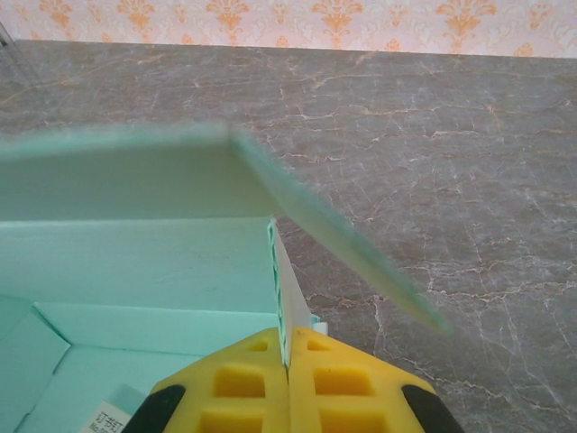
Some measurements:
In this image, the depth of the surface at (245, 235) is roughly 9.6 centimeters.
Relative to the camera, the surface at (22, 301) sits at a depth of 15.9 centimeters.
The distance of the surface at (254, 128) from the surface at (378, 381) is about 29.1 centimeters.
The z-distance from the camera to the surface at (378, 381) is 6.5 centimeters.
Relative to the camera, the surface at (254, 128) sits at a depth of 32.9 centimeters.
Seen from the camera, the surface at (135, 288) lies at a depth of 13.4 centimeters.
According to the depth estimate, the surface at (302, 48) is 43.5 centimeters from the camera.
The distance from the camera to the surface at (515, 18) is 37.1 centimeters.
